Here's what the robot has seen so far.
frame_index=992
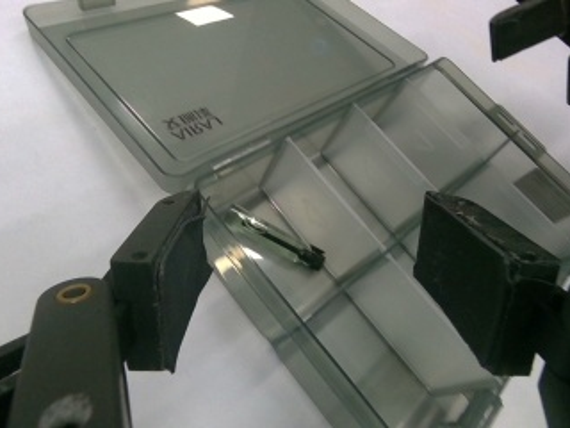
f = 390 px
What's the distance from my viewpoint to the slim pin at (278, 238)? About 18.7 cm.
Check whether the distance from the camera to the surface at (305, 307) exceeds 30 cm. No.
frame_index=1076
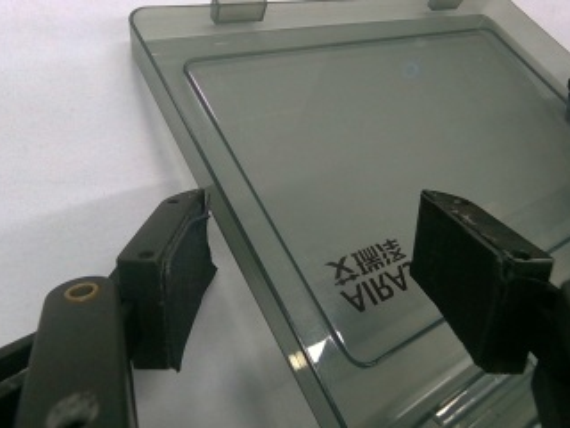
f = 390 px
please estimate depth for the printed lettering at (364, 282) About 11.3 cm.
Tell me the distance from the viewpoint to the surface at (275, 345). About 10.2 cm.
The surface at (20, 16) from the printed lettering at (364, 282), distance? About 13.4 cm.
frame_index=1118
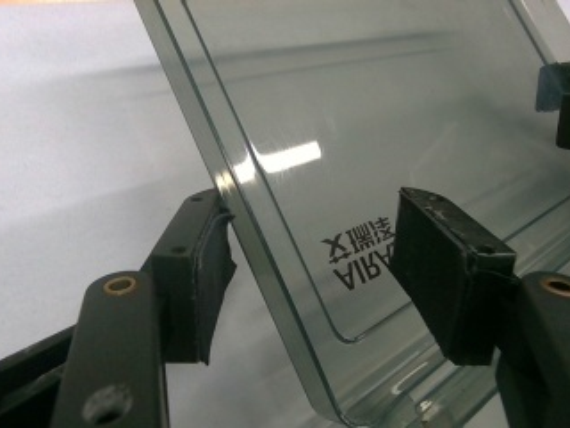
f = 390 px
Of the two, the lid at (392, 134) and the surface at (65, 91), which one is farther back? The lid at (392, 134).
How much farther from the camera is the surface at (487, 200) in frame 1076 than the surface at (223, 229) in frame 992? 2.1 cm.
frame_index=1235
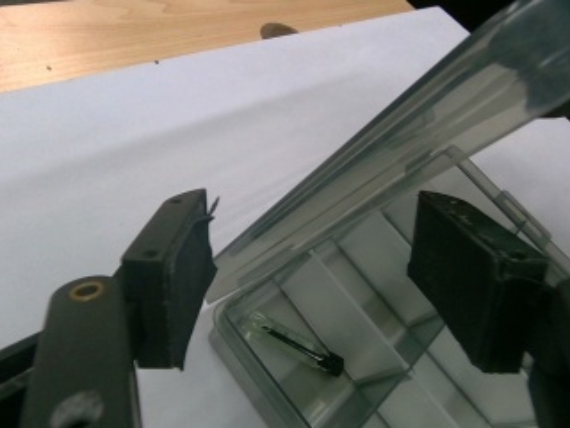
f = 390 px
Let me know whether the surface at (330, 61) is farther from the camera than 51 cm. No.
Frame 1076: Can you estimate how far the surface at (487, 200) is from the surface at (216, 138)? About 11.2 cm.
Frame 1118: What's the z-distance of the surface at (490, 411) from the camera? About 12.4 cm.
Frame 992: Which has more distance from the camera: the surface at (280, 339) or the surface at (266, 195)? The surface at (266, 195).
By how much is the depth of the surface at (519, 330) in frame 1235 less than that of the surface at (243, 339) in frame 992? 8.8 cm.
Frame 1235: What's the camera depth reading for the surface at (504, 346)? About 7.5 cm.
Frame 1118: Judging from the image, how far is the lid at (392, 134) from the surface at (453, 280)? About 10.6 cm.
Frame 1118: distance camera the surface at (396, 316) About 12.7 cm.
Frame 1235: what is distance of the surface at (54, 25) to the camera About 27.5 cm.
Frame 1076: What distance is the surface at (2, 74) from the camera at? About 10.9 cm.
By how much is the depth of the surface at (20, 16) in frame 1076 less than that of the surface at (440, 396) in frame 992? 5.9 cm.
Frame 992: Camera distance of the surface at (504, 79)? About 34.3 cm.
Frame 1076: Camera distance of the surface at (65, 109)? About 11.1 cm.
